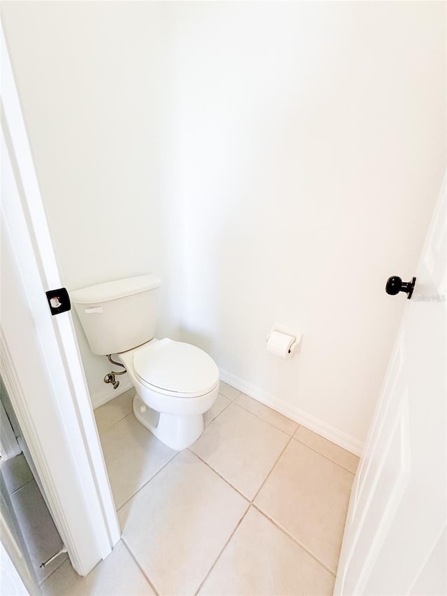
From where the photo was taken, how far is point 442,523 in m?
0.27

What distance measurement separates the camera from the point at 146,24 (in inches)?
47.3

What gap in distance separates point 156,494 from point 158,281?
0.98m

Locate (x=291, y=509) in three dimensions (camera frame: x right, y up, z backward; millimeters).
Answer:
(282, -875, -1068)

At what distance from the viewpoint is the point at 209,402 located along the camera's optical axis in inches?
45.0

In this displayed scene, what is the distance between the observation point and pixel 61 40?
3.25ft

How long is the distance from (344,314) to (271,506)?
2.86 ft

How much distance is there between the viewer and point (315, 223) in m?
1.13

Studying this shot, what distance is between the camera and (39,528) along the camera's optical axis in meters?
0.96

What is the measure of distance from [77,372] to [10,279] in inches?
10.7

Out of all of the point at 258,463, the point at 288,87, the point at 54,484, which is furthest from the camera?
the point at 258,463

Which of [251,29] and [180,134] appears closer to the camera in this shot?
[251,29]

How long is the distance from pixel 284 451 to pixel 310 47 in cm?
175

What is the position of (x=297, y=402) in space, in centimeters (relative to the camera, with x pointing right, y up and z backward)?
(42, -59, -145)

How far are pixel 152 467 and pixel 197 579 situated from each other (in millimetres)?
450

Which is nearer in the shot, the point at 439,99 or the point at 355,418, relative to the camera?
the point at 439,99

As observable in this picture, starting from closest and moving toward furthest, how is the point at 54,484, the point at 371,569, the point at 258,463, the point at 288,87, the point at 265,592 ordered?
the point at 371,569, the point at 54,484, the point at 265,592, the point at 288,87, the point at 258,463

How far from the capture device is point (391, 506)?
0.43 metres

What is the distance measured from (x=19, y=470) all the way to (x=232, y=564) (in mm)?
994

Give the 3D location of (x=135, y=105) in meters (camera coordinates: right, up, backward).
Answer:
(-0.43, 0.94, -1.26)

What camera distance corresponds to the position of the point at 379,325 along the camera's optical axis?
3.56 ft

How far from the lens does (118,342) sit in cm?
133

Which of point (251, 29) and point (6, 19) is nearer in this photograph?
point (6, 19)
